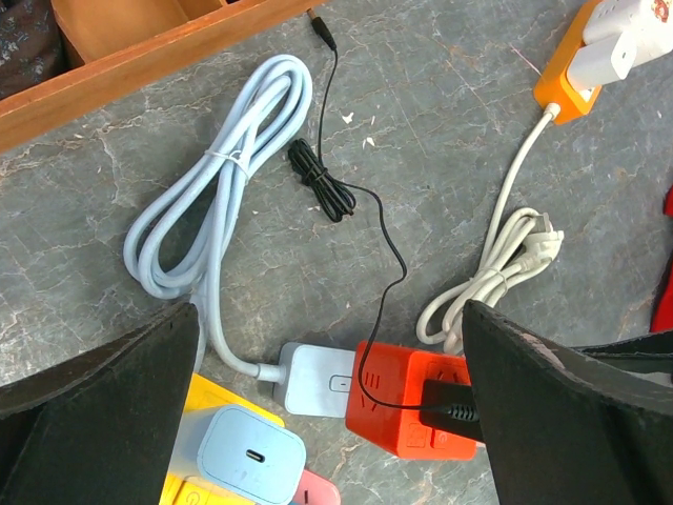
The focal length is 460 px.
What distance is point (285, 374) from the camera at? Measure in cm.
It's about 28.8 cm away.
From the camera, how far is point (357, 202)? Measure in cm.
It's roughly 34.5 cm from the lens.
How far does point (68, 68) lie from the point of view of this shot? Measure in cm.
23.2 cm, roughly.
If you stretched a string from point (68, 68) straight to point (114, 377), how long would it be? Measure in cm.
Looks like 20.7 cm.
